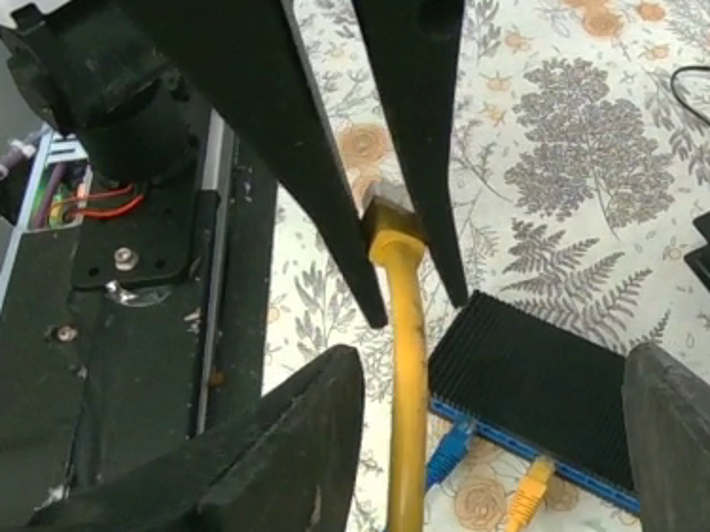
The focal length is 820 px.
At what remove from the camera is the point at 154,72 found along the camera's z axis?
1.588 feet

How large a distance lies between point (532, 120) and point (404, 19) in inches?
17.01

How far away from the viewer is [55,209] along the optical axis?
570 millimetres

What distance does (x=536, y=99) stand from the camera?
1.808 ft

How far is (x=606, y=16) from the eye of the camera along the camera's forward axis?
586 mm

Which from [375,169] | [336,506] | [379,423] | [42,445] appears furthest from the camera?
[375,169]

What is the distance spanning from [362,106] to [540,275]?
0.612 ft

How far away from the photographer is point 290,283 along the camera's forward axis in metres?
0.501

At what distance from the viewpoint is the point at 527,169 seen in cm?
51.8

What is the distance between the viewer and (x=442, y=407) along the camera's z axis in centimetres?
41.5

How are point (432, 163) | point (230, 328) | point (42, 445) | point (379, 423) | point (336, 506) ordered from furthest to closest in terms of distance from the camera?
point (230, 328) → point (42, 445) → point (379, 423) → point (432, 163) → point (336, 506)

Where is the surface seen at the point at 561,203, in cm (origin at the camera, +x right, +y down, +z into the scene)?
(12.9, -3.9, 49.8)

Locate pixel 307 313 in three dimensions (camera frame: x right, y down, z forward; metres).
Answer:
(-0.025, 0.027, 0.488)

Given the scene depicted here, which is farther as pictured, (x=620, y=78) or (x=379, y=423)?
(x=620, y=78)

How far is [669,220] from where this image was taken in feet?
1.560

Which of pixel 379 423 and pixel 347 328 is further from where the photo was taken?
pixel 347 328

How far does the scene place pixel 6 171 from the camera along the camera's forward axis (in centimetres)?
59.5

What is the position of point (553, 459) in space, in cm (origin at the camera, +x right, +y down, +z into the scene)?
(9.6, 9.3, 38.5)

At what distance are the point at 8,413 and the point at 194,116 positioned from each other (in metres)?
0.220

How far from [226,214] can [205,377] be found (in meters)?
0.117

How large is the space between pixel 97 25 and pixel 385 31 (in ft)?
1.185

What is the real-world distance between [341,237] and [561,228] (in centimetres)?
34.5

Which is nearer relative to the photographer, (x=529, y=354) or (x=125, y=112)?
(x=529, y=354)
